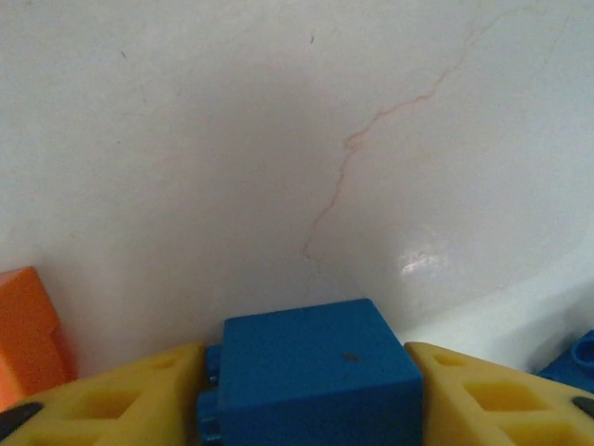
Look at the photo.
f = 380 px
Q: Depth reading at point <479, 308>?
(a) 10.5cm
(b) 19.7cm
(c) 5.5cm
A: (a)
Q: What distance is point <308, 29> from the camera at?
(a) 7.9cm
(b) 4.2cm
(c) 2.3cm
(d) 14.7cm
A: (a)
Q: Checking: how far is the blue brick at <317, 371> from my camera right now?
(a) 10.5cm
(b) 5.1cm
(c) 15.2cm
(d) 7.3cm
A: (d)
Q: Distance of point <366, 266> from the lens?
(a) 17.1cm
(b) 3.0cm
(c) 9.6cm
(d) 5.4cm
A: (c)
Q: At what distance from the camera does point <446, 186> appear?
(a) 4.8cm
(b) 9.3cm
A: (b)
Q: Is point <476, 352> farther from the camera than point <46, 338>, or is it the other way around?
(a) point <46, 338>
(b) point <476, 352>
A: (b)
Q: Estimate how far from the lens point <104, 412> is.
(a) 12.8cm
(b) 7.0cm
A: (b)
